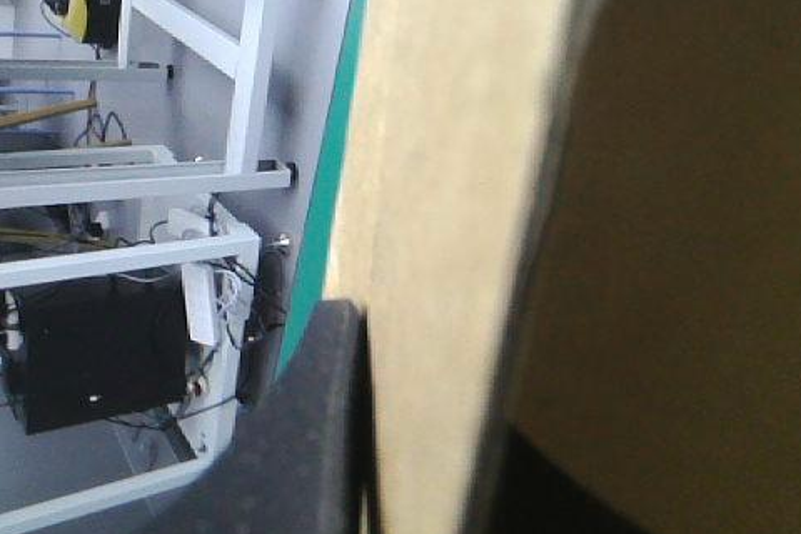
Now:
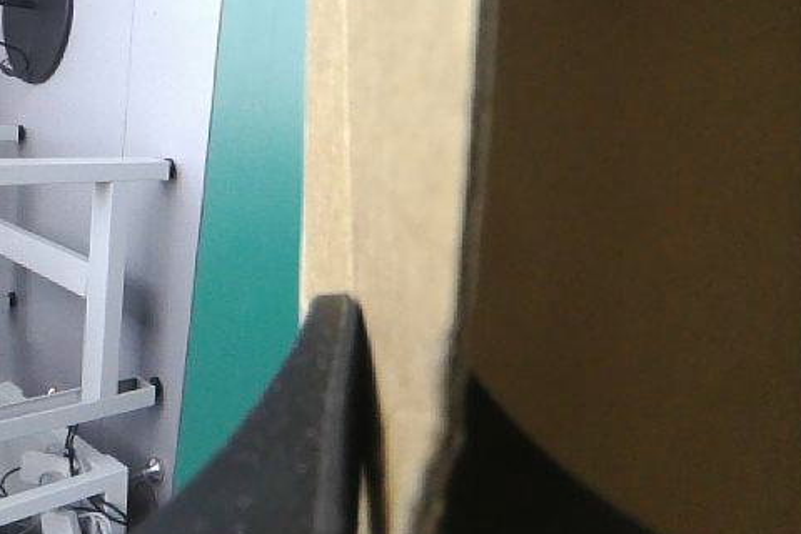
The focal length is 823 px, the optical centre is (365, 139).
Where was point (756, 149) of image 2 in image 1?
out of view
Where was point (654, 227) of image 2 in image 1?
out of view
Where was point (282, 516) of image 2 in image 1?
on the gripper
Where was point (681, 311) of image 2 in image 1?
out of view
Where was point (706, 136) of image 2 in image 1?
out of view
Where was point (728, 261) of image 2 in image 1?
out of view
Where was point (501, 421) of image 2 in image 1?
on the gripper
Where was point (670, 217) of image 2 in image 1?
out of view
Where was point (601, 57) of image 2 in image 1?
out of view
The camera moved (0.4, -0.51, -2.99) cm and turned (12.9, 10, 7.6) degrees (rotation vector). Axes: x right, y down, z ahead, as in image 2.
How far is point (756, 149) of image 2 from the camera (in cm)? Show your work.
Same point in image 1: out of view, so can't triangulate
Estimated depth ≈ 21.9 cm
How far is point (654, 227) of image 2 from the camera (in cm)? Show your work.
Same point in image 1: out of view, so can't triangulate
Estimated depth ≈ 20.4 cm
